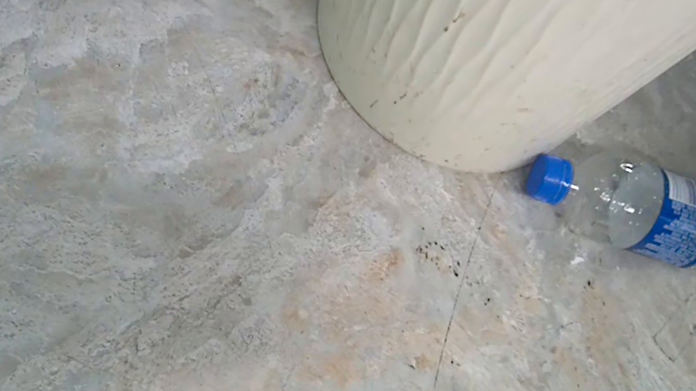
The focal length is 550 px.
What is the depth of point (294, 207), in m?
0.355
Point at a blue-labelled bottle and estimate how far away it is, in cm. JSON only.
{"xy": [680, 219], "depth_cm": 34.9}
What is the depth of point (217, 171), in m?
0.354
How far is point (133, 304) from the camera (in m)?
0.311
